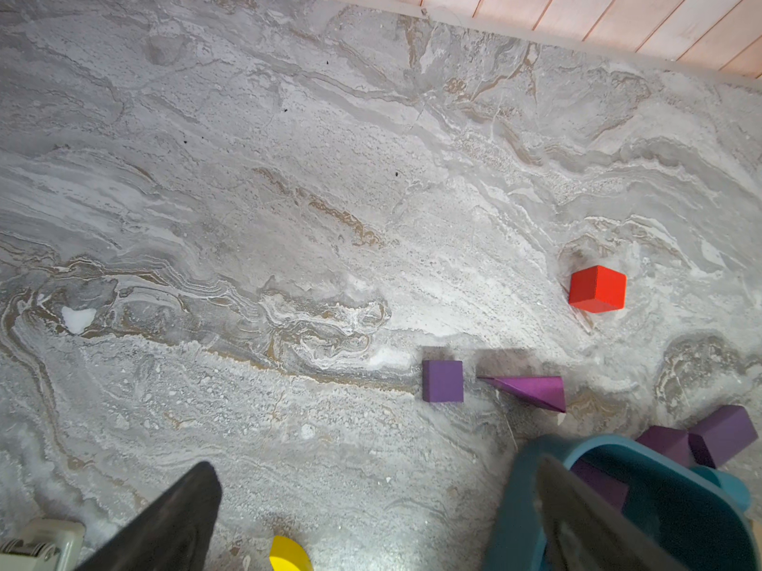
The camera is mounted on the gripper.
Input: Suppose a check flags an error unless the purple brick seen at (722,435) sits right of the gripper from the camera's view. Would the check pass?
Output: yes
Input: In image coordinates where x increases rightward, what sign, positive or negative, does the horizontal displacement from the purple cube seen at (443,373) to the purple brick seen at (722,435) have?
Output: positive
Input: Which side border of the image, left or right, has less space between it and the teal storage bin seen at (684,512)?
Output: right
